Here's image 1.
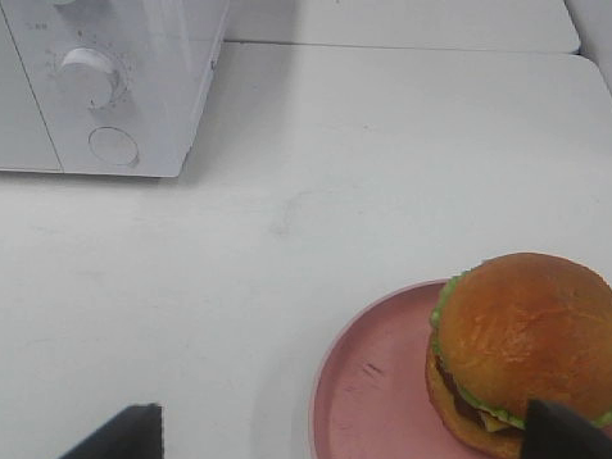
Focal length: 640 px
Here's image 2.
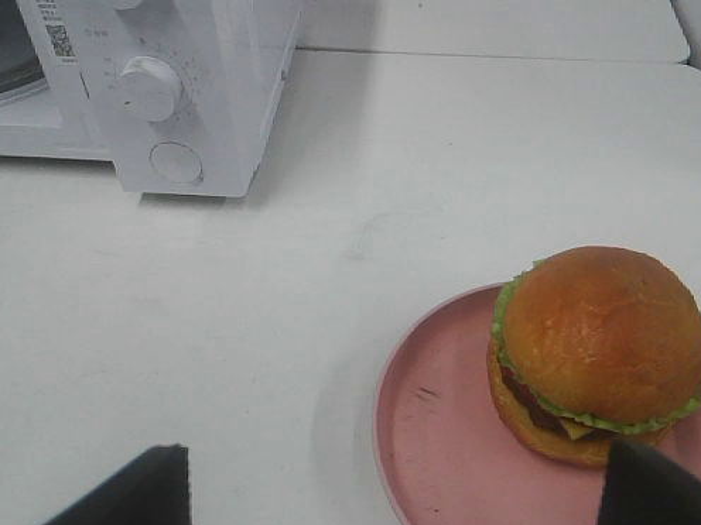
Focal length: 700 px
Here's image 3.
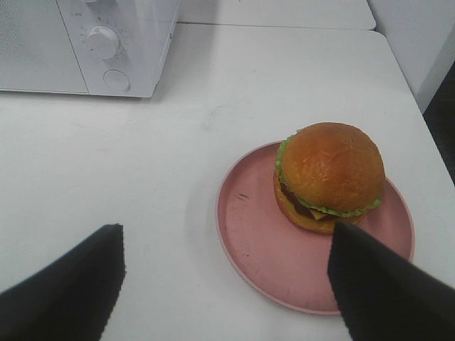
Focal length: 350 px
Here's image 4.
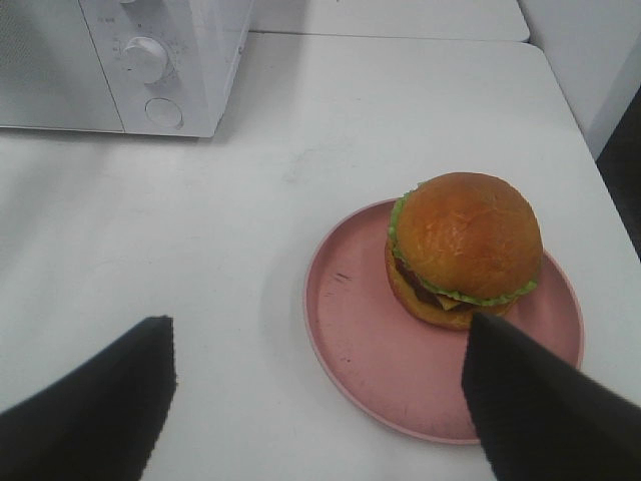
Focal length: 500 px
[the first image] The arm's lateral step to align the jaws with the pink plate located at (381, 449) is 2.6 cm right.
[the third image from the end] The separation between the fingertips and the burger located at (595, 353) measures 21.3 cm.
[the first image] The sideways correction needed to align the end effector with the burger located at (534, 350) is 9.5 cm right.
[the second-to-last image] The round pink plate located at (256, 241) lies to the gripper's right.
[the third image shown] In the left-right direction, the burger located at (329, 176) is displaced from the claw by 9.3 cm right.
